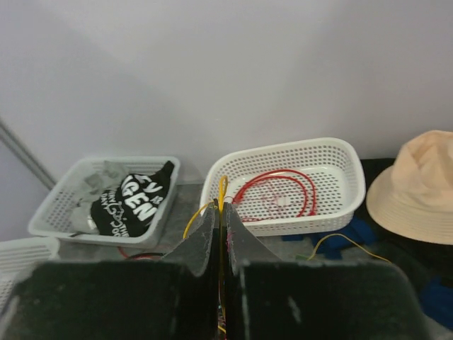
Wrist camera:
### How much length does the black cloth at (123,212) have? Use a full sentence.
The object referred to as the black cloth at (123,212) is roughly 0.202 metres long.

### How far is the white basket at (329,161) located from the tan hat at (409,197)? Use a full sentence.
The distance separating the white basket at (329,161) and the tan hat at (409,197) is roughly 0.225 metres.

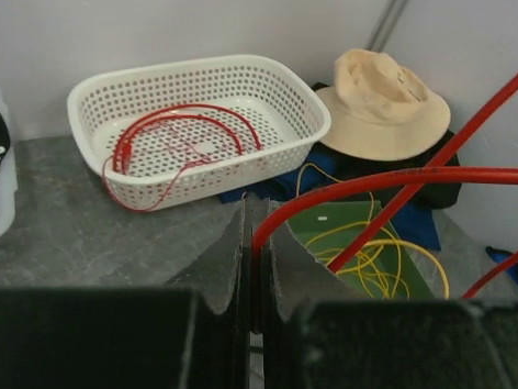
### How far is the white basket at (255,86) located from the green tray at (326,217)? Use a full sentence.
The distance separating the white basket at (255,86) and the green tray at (326,217) is roughly 0.277 metres.

